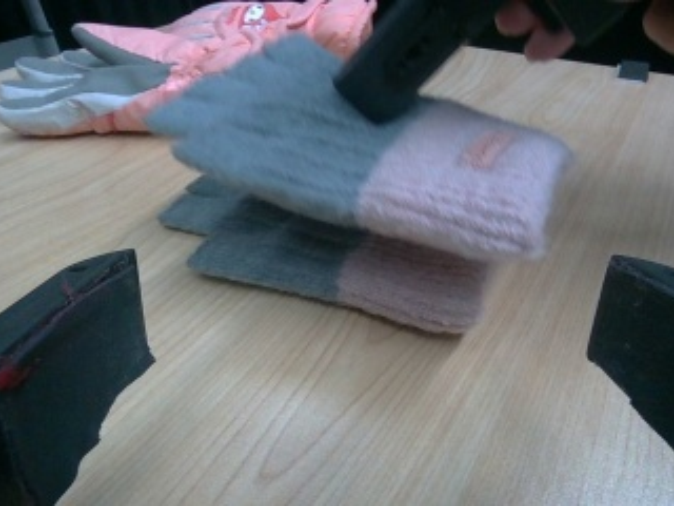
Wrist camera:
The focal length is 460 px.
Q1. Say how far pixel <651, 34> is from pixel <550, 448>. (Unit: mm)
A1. approx 157 millimeters

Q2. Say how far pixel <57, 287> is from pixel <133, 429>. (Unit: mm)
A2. approx 85 millimeters

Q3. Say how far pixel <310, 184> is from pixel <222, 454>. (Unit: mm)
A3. approx 86 millimeters

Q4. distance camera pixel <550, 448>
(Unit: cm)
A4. It's roughly 13.3 centimeters from the lens.

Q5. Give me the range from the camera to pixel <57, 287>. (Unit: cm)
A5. Roughly 7.1 centimeters.

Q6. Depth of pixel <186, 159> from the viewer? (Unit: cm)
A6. Estimated at 16.4 centimeters.

